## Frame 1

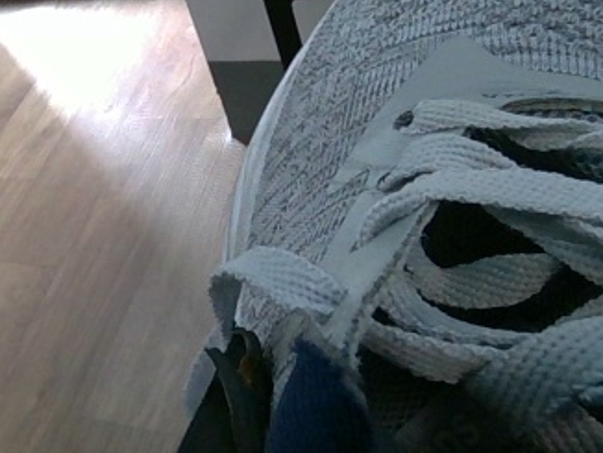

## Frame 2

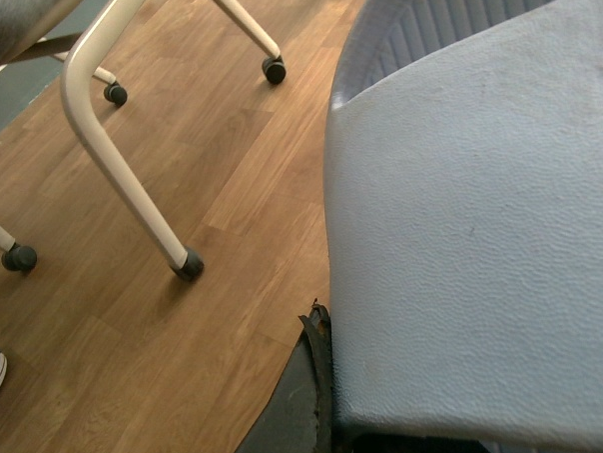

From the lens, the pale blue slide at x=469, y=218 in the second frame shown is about 2.4 inches away.
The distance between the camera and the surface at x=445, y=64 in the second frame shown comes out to 2.8 inches.
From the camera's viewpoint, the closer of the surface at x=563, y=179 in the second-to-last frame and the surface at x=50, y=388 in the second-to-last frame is the surface at x=563, y=179 in the second-to-last frame.
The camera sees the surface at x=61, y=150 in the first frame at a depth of 40.2 inches.
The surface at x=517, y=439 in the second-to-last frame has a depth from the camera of 3.3 inches.
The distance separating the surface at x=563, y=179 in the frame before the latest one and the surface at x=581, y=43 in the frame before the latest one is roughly 1.9 inches.
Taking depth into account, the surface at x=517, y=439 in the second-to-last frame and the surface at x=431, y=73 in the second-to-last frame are 2.6 inches apart.
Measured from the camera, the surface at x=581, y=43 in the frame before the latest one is 5.2 inches away.
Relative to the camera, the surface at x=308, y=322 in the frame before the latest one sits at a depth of 3.1 inches.
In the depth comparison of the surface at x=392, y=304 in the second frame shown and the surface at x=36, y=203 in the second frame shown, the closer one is the surface at x=392, y=304 in the second frame shown.
